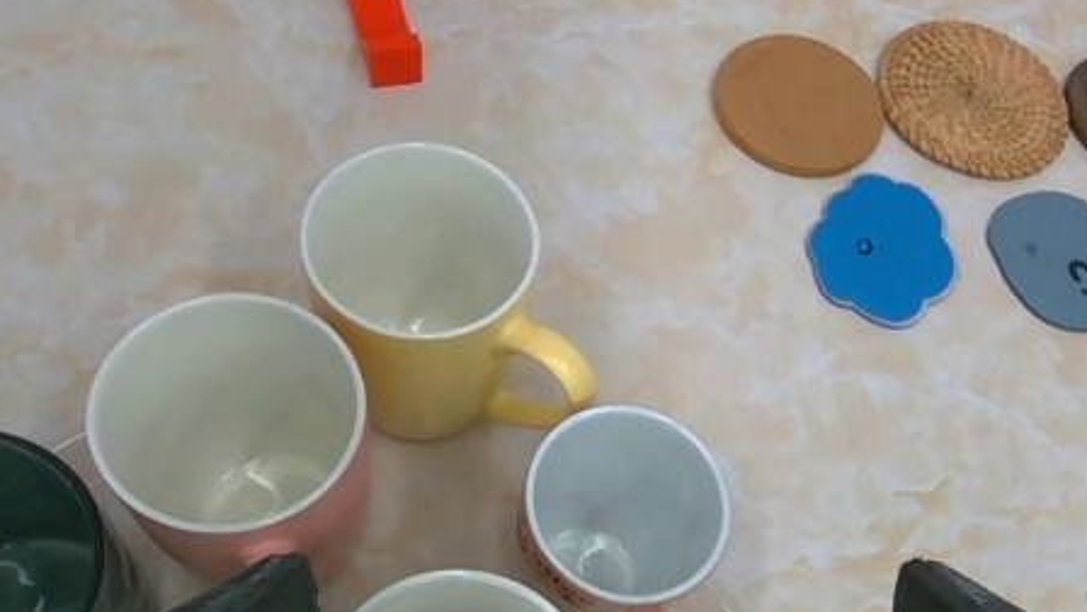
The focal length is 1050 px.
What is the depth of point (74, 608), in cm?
38.2
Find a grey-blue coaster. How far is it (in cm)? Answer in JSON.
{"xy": [1076, 268], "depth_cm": 52.4}
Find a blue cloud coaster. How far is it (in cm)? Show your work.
Position in the image: (884, 268)
Edge pixels: (822, 220), (951, 281)
Size in pixels = √((951 - 822)² + (281 - 220)²) = 143 px
Physical size ≈ 7.0 cm
Distance = focal length × physical size / size in pixels = 1050 × 7.0 / 143 = 51.4 cm
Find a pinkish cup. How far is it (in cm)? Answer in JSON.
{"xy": [226, 401], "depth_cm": 37.4}
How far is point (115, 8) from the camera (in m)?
0.507
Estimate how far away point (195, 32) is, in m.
0.507
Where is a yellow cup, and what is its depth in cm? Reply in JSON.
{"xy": [418, 222], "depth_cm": 40.0}
